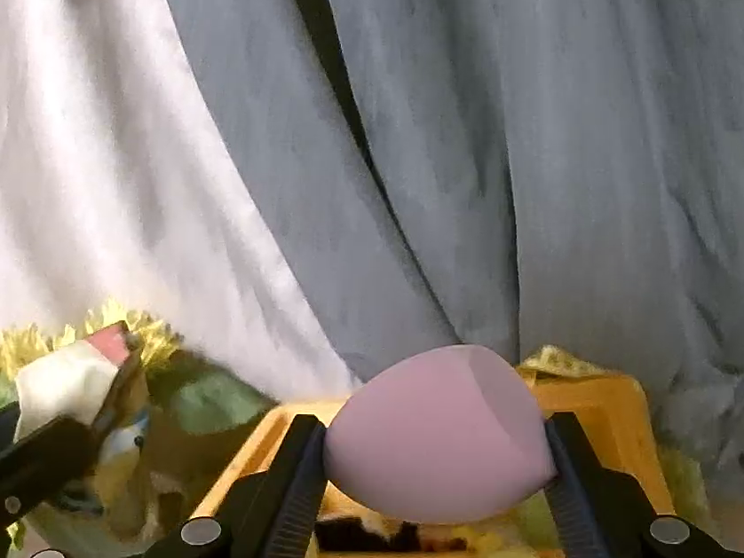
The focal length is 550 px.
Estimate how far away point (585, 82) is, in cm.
32.4
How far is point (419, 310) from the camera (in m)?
0.426
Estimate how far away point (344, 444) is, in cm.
10.8
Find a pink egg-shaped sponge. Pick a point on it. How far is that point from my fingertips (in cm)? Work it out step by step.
Where the fingertips would meet: pixel (436, 431), depth ~ 12.9 cm
Pink egg-shaped sponge: pixel (439, 439), depth ~ 10.2 cm
Forward = object depth - fingertip depth = 10.2 - 12.9 = -2.7 cm
Right of the fingertips ~ 0.0 cm
Down from the fingertips ~ -0.6 cm
Total distance = sqrt(forward**2 + right**2 + down**2) = sqrt((-2.7)**2 + 0.0**2 + (-0.6)**2) = 2.8 cm
